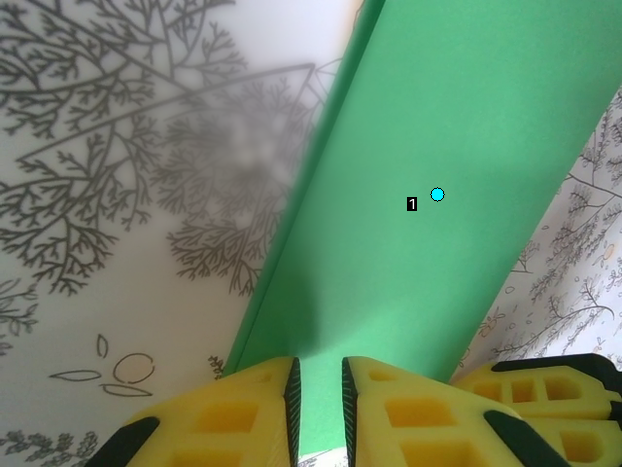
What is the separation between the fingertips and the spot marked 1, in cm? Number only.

5.5

